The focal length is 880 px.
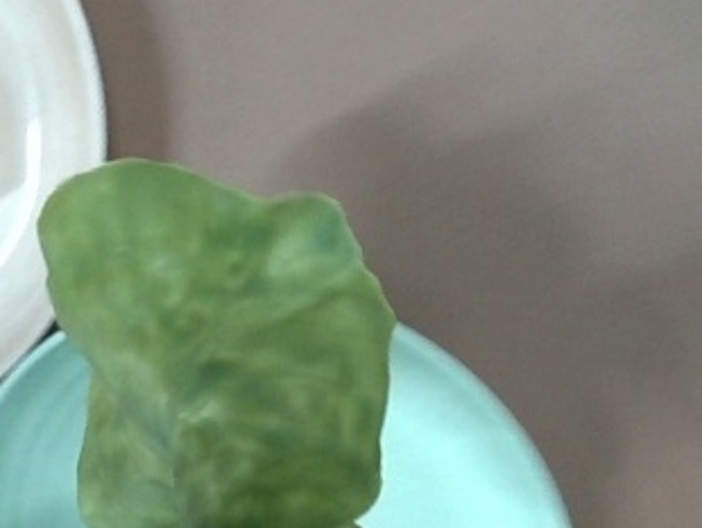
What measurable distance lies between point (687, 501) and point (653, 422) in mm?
28

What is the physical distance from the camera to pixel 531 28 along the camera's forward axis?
0.26 m

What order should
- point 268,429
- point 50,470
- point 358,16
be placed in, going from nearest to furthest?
1. point 268,429
2. point 358,16
3. point 50,470

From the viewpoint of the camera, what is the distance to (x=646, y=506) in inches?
11.00

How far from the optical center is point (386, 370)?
160 millimetres

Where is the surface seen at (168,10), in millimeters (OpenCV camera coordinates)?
(-56, -77, 263)

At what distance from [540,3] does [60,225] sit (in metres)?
0.16

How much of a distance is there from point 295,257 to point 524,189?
12.4cm

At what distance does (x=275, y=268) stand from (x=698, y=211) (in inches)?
6.10

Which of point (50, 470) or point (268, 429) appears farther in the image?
point (50, 470)

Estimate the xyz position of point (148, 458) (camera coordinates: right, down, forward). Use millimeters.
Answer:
(-38, 36, 161)

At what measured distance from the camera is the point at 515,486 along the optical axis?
0.887ft

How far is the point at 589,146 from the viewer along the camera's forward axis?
262mm

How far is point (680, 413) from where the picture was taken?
0.27 metres

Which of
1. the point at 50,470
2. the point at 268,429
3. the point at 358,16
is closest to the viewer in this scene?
the point at 268,429

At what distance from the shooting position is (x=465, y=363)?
0.904 feet

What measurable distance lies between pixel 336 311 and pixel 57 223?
55 millimetres

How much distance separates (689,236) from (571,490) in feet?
0.28

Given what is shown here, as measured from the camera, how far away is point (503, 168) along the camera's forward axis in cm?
26.5

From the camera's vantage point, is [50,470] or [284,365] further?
[50,470]

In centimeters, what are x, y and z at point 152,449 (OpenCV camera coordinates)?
(-3.6, 3.4, 15.8)

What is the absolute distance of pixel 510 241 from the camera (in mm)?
268

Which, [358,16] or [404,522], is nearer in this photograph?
[358,16]
